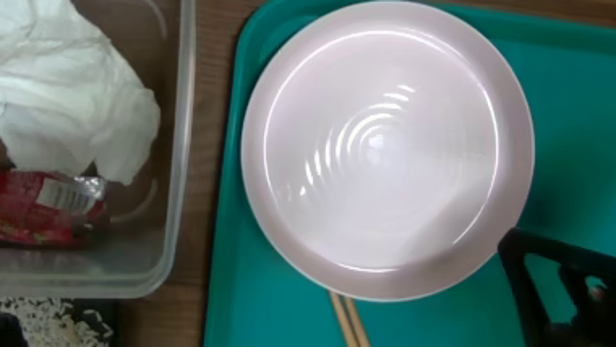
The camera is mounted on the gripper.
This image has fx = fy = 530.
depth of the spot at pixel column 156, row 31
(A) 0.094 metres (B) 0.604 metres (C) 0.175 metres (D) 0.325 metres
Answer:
D
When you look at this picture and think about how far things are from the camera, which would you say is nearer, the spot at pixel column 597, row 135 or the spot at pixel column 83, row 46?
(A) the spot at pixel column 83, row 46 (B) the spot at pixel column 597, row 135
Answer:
A
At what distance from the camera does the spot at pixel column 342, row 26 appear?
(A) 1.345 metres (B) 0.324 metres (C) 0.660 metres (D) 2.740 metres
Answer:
B
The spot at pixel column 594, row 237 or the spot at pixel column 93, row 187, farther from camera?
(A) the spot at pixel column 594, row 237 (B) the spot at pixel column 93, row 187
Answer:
A
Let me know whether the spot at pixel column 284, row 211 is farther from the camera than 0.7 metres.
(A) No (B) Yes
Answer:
A
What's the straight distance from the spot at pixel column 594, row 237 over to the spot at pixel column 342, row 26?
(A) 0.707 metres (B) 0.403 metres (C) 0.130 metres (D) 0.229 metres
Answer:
D
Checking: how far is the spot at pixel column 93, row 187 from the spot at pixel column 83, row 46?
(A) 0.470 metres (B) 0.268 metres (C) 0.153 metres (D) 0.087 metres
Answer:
D
